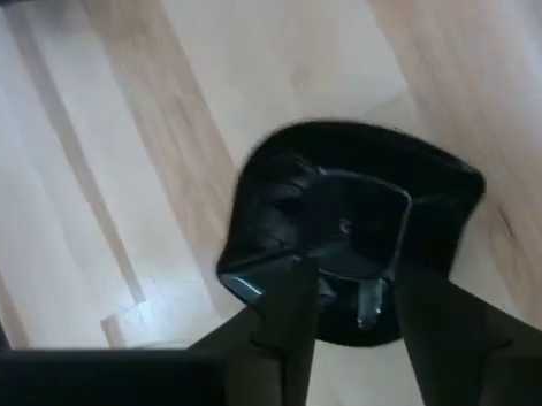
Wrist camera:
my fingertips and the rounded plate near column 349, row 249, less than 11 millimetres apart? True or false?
False.
